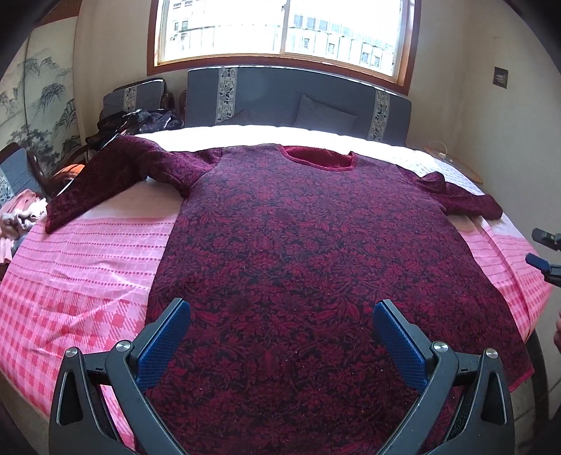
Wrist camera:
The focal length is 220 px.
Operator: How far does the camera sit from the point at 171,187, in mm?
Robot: ~309 millimetres.
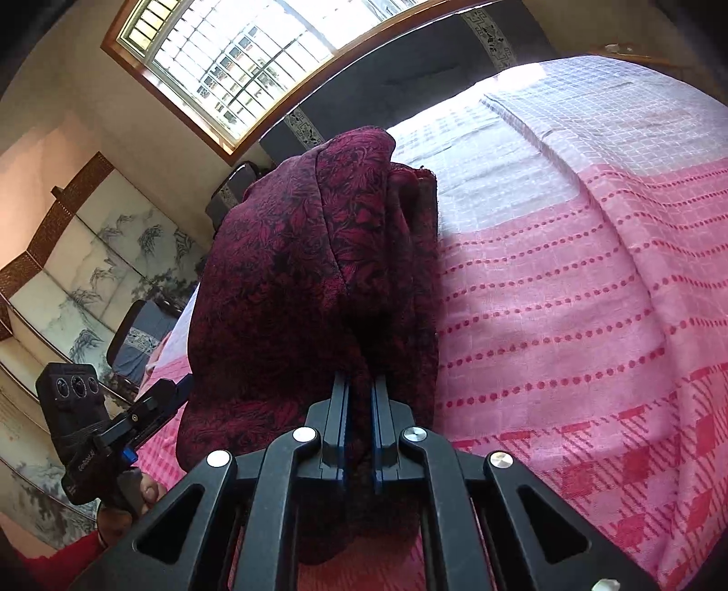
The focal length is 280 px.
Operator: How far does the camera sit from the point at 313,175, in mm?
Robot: ~149 millimetres.
